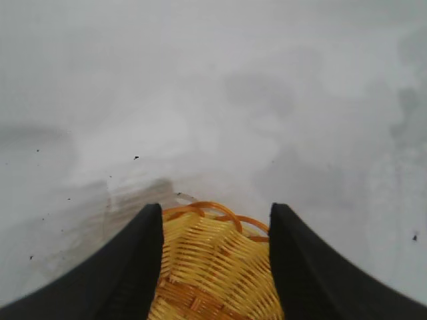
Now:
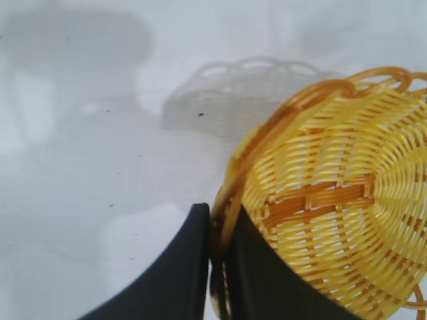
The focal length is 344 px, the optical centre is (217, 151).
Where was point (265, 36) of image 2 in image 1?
[208, 83]
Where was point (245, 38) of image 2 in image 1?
[190, 84]
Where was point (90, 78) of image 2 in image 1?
[32, 111]
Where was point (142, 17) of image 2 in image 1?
[92, 58]
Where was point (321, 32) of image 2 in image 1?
[256, 84]
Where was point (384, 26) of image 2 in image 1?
[308, 82]
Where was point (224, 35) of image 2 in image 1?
[170, 80]
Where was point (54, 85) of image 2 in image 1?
out of view
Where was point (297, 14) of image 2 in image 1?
[235, 67]
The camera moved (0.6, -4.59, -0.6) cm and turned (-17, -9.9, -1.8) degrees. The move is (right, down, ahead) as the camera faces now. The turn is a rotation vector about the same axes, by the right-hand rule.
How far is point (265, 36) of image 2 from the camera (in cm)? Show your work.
Same point in image 1: (208, 83)
Lens distortion: small
With the camera's turn undone = (208, 83) rotated by (17, 9.9, 1.8) degrees = (275, -34)
Shift in y = -34 − 36 = -70 px
Pixels from centre = -34 − 151 = -185 px
Depth = (focal length × move down − pixels from centre × move ahead) ÷ shift = (344 × (-4.59) − (-185) × (-0.6)) ÷ (-70) = (-1578.96 − 111) ÷ (-70) = -1689.96 ÷ (-70) = 24.1 cm
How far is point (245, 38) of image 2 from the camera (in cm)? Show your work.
Same point in image 1: (190, 84)
Lens distortion: small
With the camera's turn undone = (190, 84) rotated by (17, 9.9, 1.8) degrees = (254, -33)
Shift in y = -33 − 38 = -71 px
Pixels from centre = -33 − 151 = -184 px
Depth = (focal length × move down − pixels from centre × move ahead) ÷ shift = (344 × (-4.59) − (-184) × (-0.6)) ÷ (-71) = (-1578.96 − 110.4) ÷ (-71) = -1689.36 ÷ (-71) = 23.8 cm
